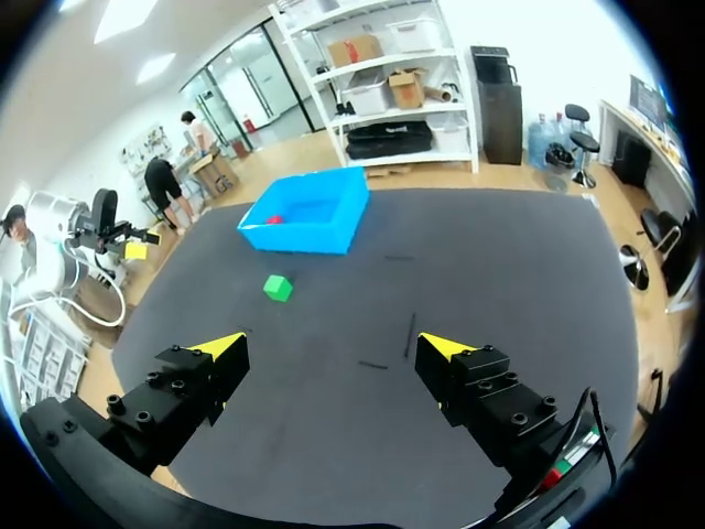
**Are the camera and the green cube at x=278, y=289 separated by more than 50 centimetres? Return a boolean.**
false

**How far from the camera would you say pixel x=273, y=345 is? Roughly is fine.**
32 centimetres

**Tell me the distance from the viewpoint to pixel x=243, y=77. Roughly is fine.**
283 centimetres

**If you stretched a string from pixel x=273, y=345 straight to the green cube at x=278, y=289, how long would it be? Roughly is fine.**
9 centimetres

